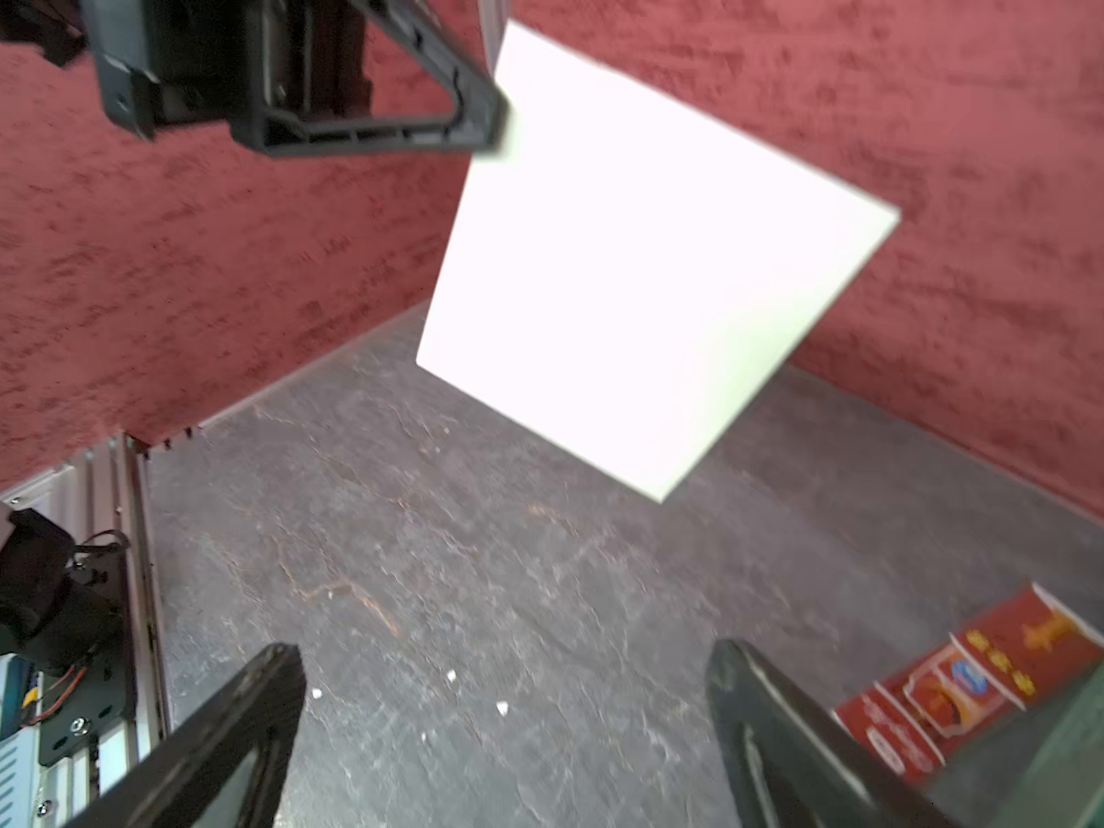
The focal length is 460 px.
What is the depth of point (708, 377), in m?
0.160
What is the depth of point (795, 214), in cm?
13.1
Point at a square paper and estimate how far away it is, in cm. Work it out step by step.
Pixel: (655, 251)
Edges: (462, 199), (784, 358)
Size in pixels = √((784 - 462)² + (358 - 199)²) = 359 px
Actual size ≈ 11.8 cm
Depth = focal length · actual size / size in pixels = 460 · 11.8 / 359 = 15.1 cm
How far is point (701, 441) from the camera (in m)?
0.172
